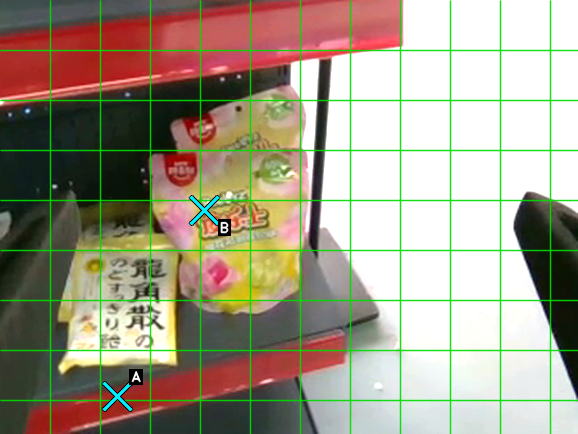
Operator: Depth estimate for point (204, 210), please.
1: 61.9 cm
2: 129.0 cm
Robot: 1
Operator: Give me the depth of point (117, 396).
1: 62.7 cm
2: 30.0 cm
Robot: 1
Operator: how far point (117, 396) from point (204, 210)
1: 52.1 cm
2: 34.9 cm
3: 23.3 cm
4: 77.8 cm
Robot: 3
